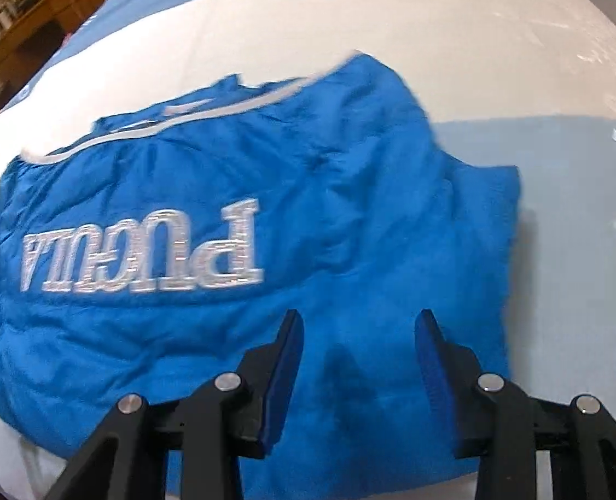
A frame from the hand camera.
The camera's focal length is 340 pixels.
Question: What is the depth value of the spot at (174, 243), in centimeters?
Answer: 19.9 centimeters

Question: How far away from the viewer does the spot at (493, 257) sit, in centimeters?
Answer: 14.8 centimeters

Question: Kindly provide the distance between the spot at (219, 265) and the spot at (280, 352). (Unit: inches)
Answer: 4.1 inches

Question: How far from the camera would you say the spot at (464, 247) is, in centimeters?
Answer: 15.1 centimeters

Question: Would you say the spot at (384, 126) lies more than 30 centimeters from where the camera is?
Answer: no

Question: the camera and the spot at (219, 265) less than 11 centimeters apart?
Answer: no

